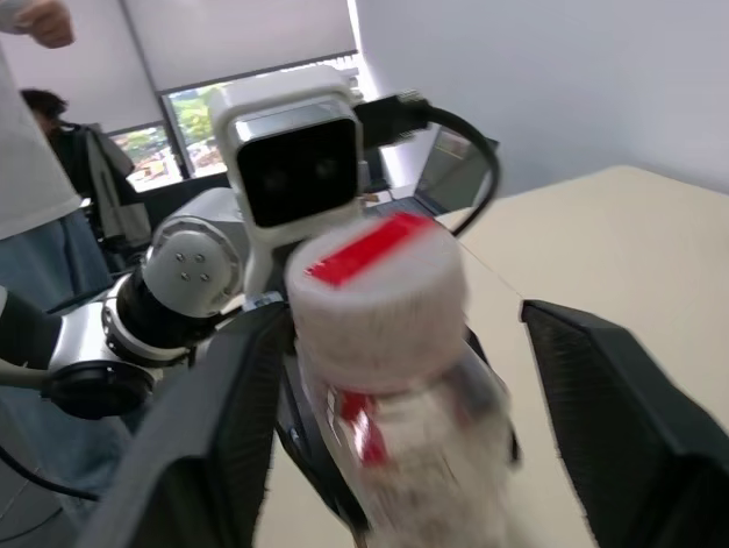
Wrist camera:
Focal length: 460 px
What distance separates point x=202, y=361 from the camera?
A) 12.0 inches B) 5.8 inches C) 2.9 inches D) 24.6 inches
C
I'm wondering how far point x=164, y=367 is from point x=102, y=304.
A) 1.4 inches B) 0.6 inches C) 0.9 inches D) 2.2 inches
D
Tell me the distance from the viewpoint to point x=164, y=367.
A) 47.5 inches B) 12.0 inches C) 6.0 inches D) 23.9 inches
B
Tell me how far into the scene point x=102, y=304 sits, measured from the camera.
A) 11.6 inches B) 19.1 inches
A
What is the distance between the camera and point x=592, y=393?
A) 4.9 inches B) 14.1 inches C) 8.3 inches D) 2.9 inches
D
